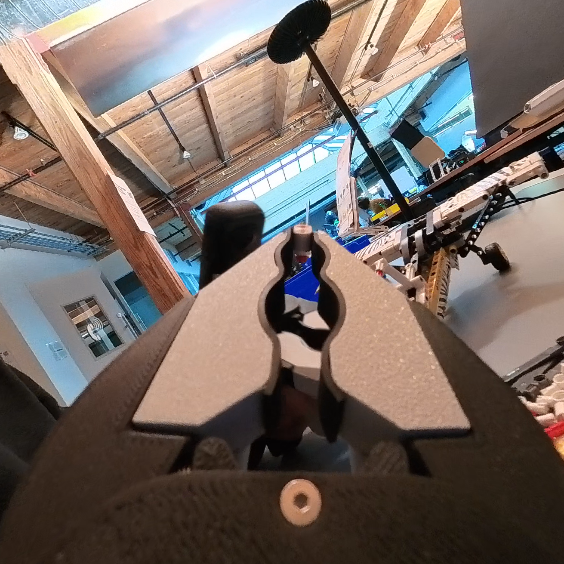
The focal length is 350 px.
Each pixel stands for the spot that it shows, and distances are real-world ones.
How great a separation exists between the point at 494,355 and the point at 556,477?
0.218 meters

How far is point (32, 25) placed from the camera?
1.862m

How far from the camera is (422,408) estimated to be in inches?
2.63

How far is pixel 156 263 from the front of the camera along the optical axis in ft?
6.976

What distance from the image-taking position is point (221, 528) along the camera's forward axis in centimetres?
5.0

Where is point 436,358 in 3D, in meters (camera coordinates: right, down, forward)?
(0.035, 0.017, 0.076)

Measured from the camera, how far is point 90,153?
2.108 m

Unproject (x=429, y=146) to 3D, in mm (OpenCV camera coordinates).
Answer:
(1264, -1150, 2804)

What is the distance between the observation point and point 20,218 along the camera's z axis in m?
4.871

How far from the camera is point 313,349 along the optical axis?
0.247 metres

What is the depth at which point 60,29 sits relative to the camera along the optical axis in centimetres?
221.1

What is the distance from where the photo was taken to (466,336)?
29.4 centimetres

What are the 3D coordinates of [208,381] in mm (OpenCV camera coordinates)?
(-15, 20, 74)
